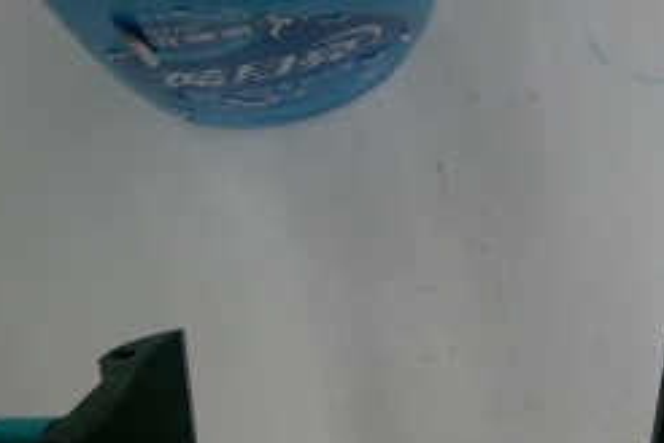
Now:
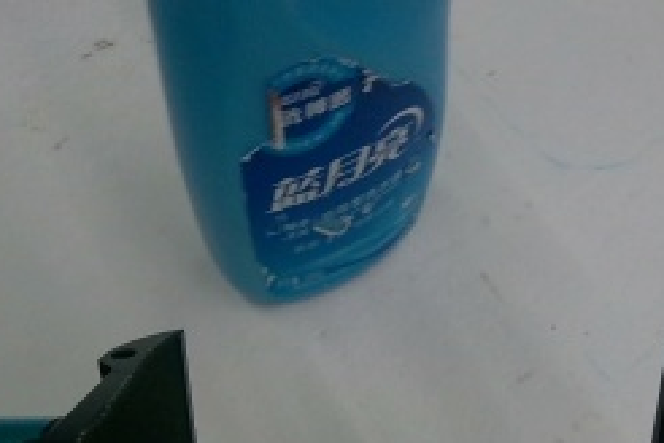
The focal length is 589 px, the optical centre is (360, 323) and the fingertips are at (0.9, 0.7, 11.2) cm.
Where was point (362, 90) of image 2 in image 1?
[269, 28]
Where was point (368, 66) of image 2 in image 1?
[272, 13]
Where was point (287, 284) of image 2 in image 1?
[207, 120]
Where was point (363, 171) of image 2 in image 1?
[289, 70]
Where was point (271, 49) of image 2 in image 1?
out of view
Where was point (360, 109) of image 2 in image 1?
[274, 36]
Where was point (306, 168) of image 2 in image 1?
[202, 69]
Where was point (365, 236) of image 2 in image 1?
[304, 102]
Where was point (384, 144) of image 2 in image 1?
[319, 53]
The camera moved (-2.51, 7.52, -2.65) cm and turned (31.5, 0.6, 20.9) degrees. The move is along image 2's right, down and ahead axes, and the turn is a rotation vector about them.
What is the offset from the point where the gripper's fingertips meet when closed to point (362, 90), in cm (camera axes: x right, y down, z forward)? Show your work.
In image 1: (269, 28)
Lens distortion: small
Corrected for the turn = (269, 28) rotated by (-31.5, -0.6, -20.9) degrees = (237, 414)
Disparity in y = 414 - 90 = 324 px
Pixels from centre = 414 - 323 = 91 px
Depth = (focal length * move down - pixels from centre * move ahead) / disparity = (589 * 7.52 - 91 * (-2.65)) / 324 = (4429.28 - (-241.15)) / 324 = 4670.43 / 324 = 14.4 cm
Right of the camera = (x - centre x) * depth / focal length = (362 - 360) * 14.4 / 589 = 0.0 cm
Down from the camera = (y - centre y) * depth / focal length = (90 - 323) * 14.4 / 589 = -5.7 cm
From the fingertips = (right, down, depth) - fingertips = (0.0, -5.7, 14.4) - (0.9, 0.7, 11.2) = (-0.9, -6.4, 3.2) cm
Between the fingers? no
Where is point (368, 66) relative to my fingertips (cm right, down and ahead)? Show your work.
In image 1: (272, 13)
Lens distortion: small
Corrected for the turn = (272, 13) rotated by (-31.5, -0.6, -20.9) degrees = (236, 401)
Disparity in y = 401 - 66 = 335 px
Pixels from centre = 401 - 323 = 78 px
Depth = (focal length * move down - pixels from centre * move ahead) / disparity = (589 * 7.52 - 78 * (-2.65)) / 335 = (4429.28 - (-206.7)) / 335 = 4635.98 / 335 = 13.8 cm
Right of the camera = (x - centre x) * depth / focal length = (368 - 360) * 13.8 / 589 = 0.2 cm
Down from the camera = (y - centre y) * depth / focal length = (66 - 323) * 13.8 / 589 = -6.0 cm
From the fingertips = (right, down, depth) - fingertips = (0.2, -6.0, 13.8) - (0.9, 0.7, 11.2) = (-0.7, -6.7, 2.6) cm
Between the fingers? no
